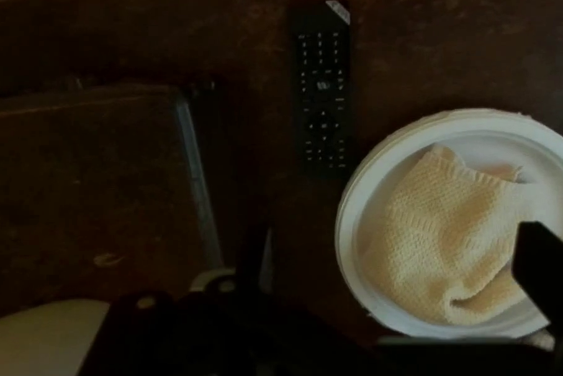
Input: Give me a length estimate for the remote control at (319, 19). Tell me briefly.
Output: The maximum extent of the remote control at (319, 19) is roughly 157 millimetres.
Input: I'd like to know the width of the remote control at (319, 19). Tell me briefly.
Output: The real-world width of the remote control at (319, 19) is close to 50 millimetres.
Input: Compute the depth of the remote control at (319, 19) in camera coordinates. Tell me briefly.
Output: From the lens, the remote control at (319, 19) is about 398 millimetres away.
Input: Find the distance between the white plate at (496, 138) and the camera. Tell me briefly.
Output: The estimated depth of the white plate at (496, 138) from the camera is 423 millimetres.
